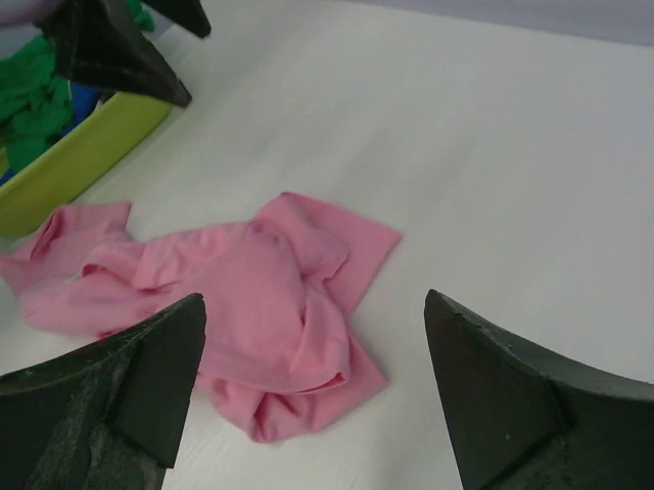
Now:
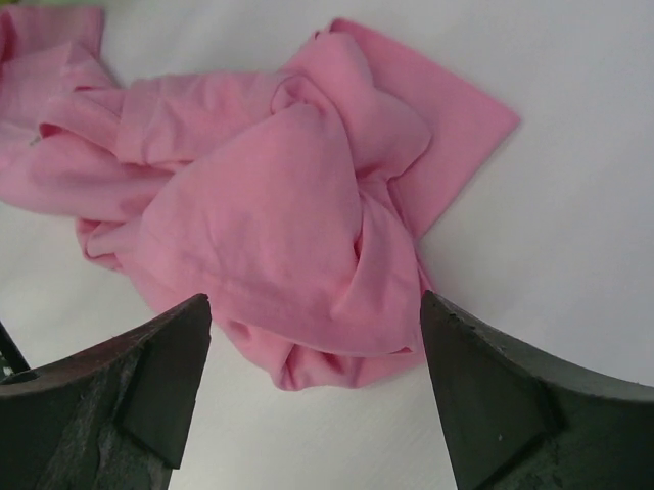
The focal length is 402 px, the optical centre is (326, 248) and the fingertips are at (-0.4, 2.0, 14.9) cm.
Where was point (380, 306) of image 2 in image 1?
[322, 359]
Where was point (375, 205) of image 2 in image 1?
[314, 292]
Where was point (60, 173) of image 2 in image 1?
[91, 300]
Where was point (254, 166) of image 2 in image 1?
[233, 270]
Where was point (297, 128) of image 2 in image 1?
[260, 245]
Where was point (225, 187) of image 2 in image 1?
[213, 286]
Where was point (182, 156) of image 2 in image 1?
[181, 277]
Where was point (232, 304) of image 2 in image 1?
[216, 366]
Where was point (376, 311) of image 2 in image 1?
[320, 362]
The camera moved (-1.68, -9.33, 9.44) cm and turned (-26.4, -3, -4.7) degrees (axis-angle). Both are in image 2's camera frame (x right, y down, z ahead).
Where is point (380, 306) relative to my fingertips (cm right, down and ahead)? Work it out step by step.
Same point in image 1: (322, 359)
Lens distortion: small
Without the rotation = (322, 359) rotated by (26.4, 3, 4.7) degrees = (342, 170)
Parallax in y = 170 - 306 = -136 px
Pixels from centre = 170 - 248 = -78 px
Depth = (focal length · move down - pixels from centre · move ahead) / parallax = (402 · (-9.33) - (-78) · 9.44) / (-136) = (-3750.66 - (-736.32)) / (-136) = -3014.34 / (-136) = 22.2 cm
Right of the camera = (x - centre x) · depth / focal length = (380 - 326) · 22.2 / 402 = 3.0 cm
Down from the camera = (y - centre y) · depth / focal length = (306 - 248) · 22.2 / 402 = 3.2 cm
From the fingertips = (right, down, depth) - fingertips = (3.0, 3.2, 22.2) - (-0.4, 2.0, 14.9) = (3.4, 1.2, 7.3) cm
Would the fingertips close on that exact spot? no
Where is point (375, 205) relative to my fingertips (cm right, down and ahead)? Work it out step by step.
Same point in image 1: (314, 292)
Lens distortion: small
Without the rotation = (314, 292) rotated by (26.4, 3, 4.7) degrees = (340, 100)
Parallax in y = 100 - 205 = -105 px
Pixels from centre = 100 - 248 = -148 px
Depth = (focal length · move down - pixels from centre · move ahead) / parallax = (402 · (-9.33) - (-148) · 9.44) / (-105) = (-3750.66 - (-1397.12)) / (-105) = -2353.54 / (-105) = 22.4 cm
Right of the camera = (x - centre x) · depth / focal length = (375 - 326) · 22.4 / 402 = 2.7 cm
Down from the camera = (y - centre y) · depth / focal length = (205 - 248) · 22.4 / 402 = -2.4 cm
From the fingertips = (right, down, depth) - fingertips = (2.7, -2.4, 22.4) - (-0.4, 2.0, 14.9) = (3.1, -4.4, 7.5) cm
Would the fingertips close on that exact spot? no
